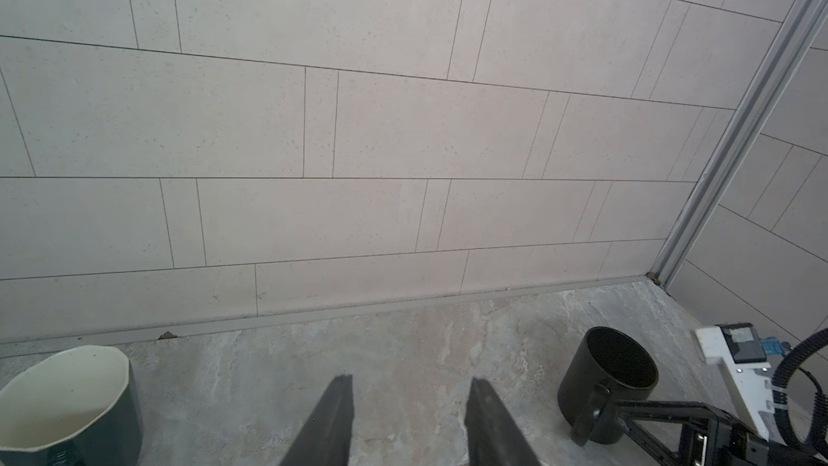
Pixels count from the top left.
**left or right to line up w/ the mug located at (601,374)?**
right

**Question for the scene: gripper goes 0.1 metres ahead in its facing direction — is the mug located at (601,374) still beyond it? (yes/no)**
Yes.

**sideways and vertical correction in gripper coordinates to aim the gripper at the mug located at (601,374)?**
Right: 0.221 metres and down: 0.265 metres.

